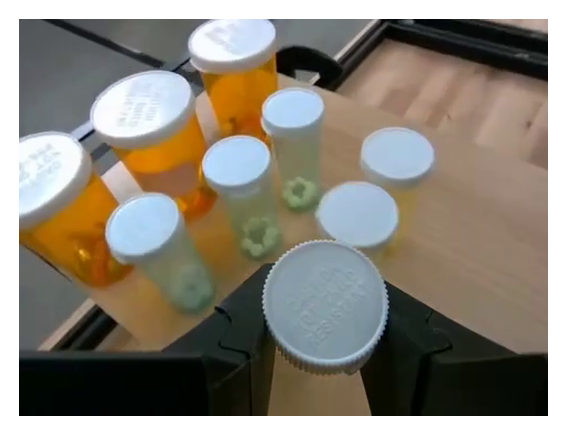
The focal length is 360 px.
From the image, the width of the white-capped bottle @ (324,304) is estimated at 2.7 cm.
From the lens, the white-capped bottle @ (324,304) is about 7.5 cm away.
